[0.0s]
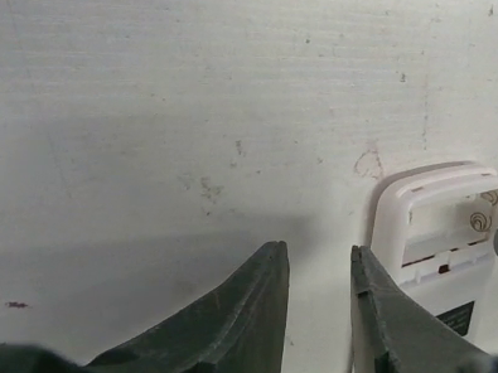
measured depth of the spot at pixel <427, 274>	0.179m
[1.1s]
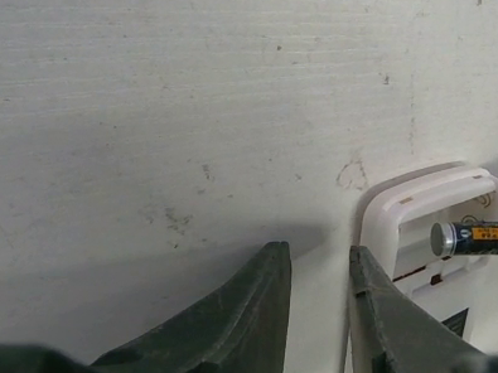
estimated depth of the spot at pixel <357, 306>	0.097m
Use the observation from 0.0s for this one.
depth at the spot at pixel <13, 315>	0.136m
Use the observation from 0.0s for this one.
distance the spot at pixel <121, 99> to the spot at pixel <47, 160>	0.020m
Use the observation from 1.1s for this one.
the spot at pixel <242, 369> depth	0.081m
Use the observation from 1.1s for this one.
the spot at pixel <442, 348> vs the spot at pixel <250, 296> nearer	the spot at pixel <442, 348>
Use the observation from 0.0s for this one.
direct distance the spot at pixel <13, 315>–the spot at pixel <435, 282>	0.127m
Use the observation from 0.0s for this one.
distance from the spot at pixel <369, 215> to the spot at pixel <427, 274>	0.029m
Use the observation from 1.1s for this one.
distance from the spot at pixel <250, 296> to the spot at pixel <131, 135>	0.042m
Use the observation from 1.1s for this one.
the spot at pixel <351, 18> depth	0.133m
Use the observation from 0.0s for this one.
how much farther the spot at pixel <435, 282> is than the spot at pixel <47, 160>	0.056m
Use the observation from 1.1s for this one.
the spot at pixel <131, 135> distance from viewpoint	0.117m
